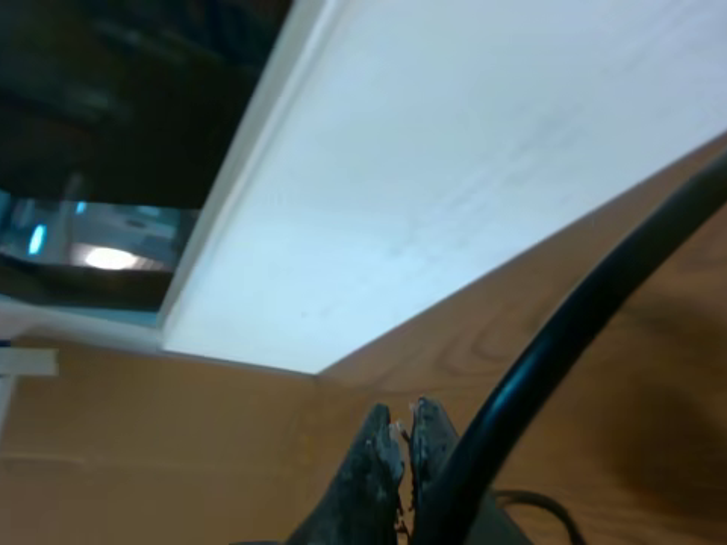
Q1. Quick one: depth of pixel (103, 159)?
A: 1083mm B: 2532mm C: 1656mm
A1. A: 1083mm

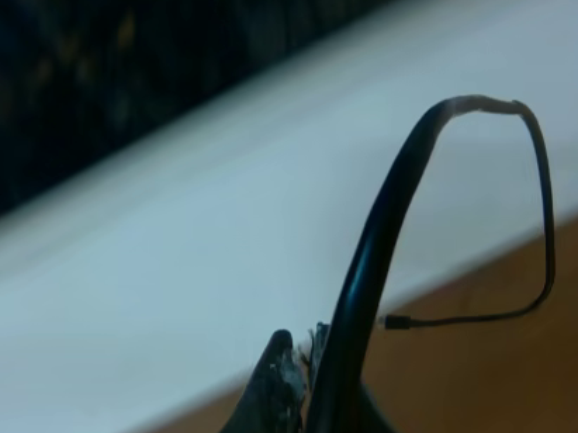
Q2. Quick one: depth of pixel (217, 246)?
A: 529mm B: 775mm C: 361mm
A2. A: 529mm

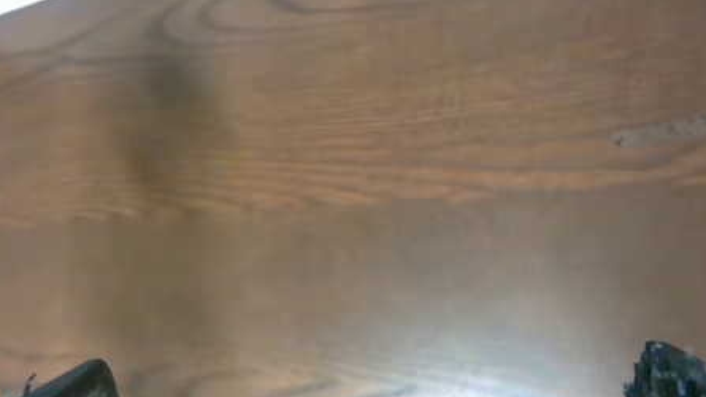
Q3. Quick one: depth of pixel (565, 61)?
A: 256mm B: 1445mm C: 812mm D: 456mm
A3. D: 456mm

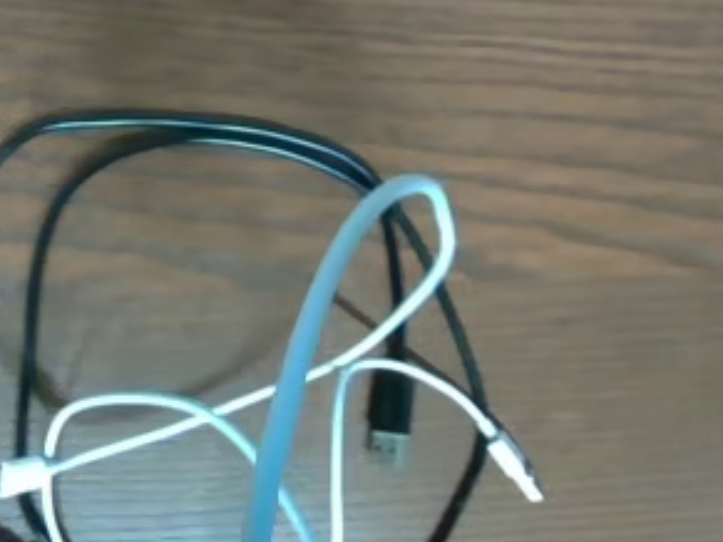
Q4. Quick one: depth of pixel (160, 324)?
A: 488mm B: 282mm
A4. B: 282mm

